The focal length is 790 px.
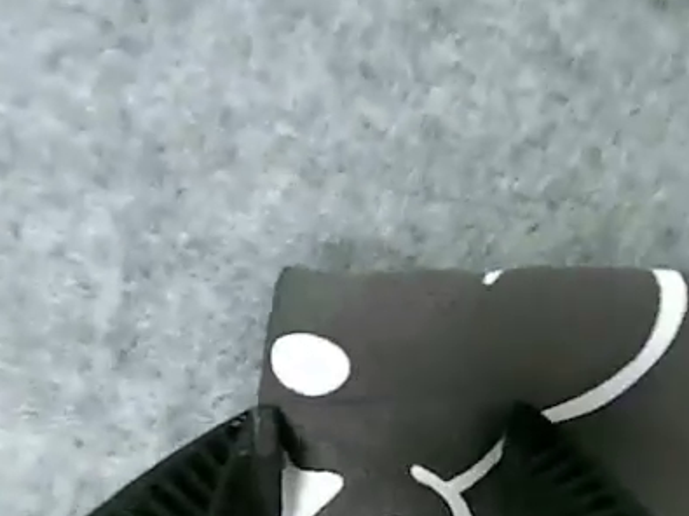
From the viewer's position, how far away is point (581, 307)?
0.133 meters

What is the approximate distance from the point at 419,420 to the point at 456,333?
16mm

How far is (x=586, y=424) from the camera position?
0.425 feet

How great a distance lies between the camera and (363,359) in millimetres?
132

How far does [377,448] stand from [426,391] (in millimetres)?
12

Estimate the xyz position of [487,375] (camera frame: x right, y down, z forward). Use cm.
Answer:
(2.4, 1.9, 13.1)

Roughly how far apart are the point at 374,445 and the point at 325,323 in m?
0.022

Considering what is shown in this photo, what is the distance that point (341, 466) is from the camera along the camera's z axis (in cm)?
13.0

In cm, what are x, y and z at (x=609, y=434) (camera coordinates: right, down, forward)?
(4.3, 2.9, 13.0)

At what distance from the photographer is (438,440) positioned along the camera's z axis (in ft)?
0.424

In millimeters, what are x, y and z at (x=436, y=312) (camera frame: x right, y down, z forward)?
(15, 9, 133)

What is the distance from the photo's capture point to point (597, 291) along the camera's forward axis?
0.133 metres

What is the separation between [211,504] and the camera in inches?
4.05

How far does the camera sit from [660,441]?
0.130 metres

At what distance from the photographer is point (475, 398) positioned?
13.0cm
